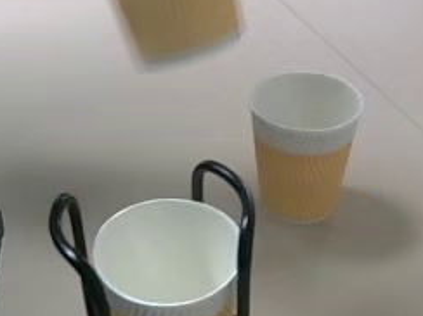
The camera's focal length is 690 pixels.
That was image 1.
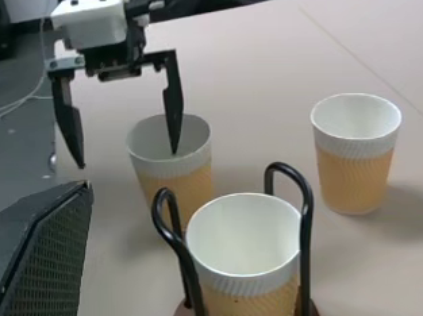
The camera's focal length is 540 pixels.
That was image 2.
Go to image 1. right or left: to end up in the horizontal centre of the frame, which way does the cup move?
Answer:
Left.
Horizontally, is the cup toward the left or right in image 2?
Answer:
Right.
